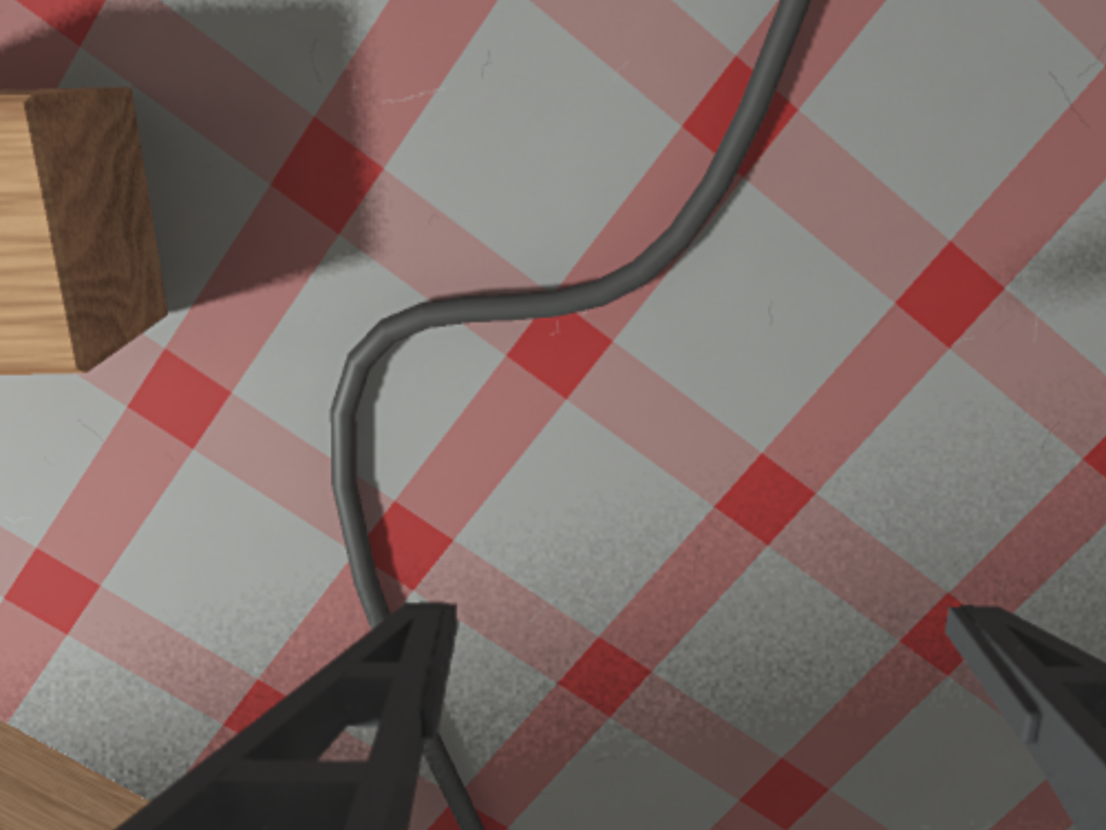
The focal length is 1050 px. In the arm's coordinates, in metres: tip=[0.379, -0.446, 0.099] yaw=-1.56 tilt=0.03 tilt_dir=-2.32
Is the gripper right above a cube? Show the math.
Cube: at (40, 230)
Going straight down, the gripper lands at: (637, 398)
Error right in the image ≈ -0.104 m
Error up in the image ≈ 0.043 m
Image right, in the arm's axes = (cos(yaw), sin(yaw)) = (cos(-1.56), sin(-1.56)) = (0.011, -1.000)
Image up, in the arm's axes = (-sin(yaw), cos(yaw)) = (1.000, 0.011)
Move = error right × image right + error up × image up = -0.104 × (0.011, -1.000) + 0.043 × (1.000, 0.011) = (0.042, 0.104) m
New position = tip + move = (0.379, -0.446) + (0.042, 0.104) = (0.421, -0.342) m
Length of the move = √(0.042² + 0.104²) = 0.112 m
Lined up (within 0.02 m)? 0.112 ≥ 0.02, so no
